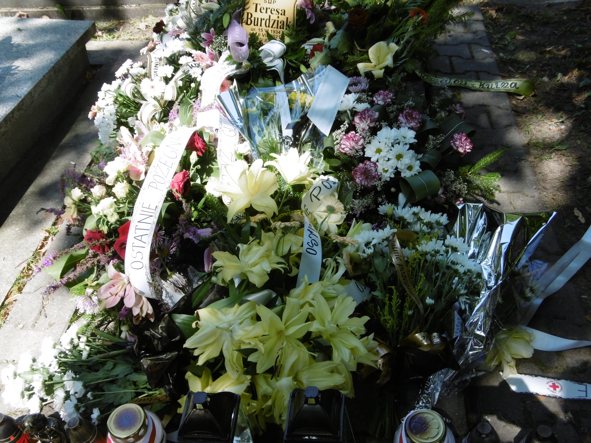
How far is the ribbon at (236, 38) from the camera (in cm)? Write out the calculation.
Opposite edges: (237, 10), (240, 62)
True size ≈ 18.7 cm
Apparent size = √((240 − 237)² + (62 − 10)²) = 52 px
Focal length ≈ 650 px
Distance = focal length × true size ÷ apparent size = 650 × 18.7 ÷ 52 = 233.8 cm
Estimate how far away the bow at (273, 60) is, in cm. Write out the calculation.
Opposite edges: (284, 43), (282, 83)
True size ≈ 13.1 cm
Apparent size = √((284 − 282)² + (83 − 43)²) = 40 px
Distance = focal length × true size ÷ apparent size = 650 × 13.1 ÷ 40 = 212.9 cm
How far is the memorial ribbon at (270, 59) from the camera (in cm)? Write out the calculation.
Opposite edges: (284, 43), (282, 83)
True size ≈ 13.1 cm
Apparent size = √((284 − 282)² + (83 − 43)²) = 40 px
Distance = focal length × true size ÷ apparent size = 650 × 13.1 ÷ 40 = 212.9 cm
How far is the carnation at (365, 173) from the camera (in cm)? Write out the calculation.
Opposite edges: (355, 182), (376, 164)
True size ≈ 7.0 cm
Apparent size = √((376 − 355)² + (182 − 164)²) = 28 px
Distance = focal length × true size ÷ apparent size = 650 × 7.0 ÷ 28 = 162.5 cm
